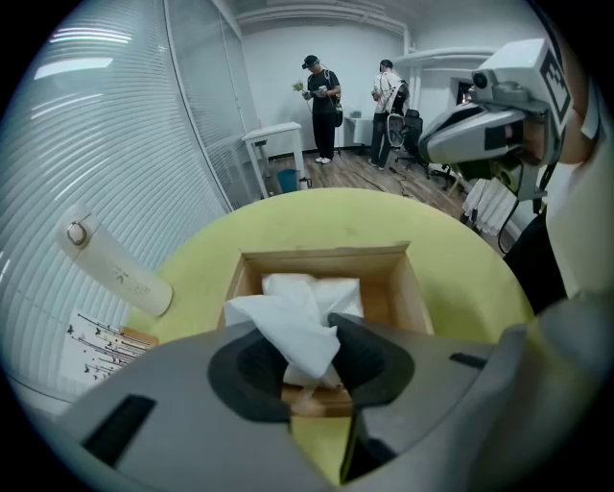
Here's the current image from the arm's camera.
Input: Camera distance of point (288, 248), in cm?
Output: 12.4 cm.
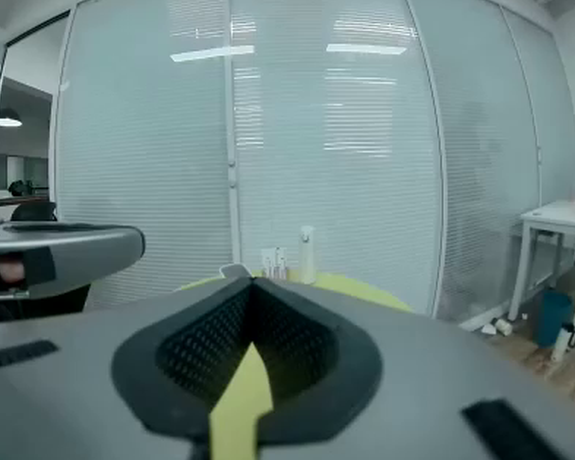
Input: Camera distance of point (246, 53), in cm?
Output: 72.4 cm.
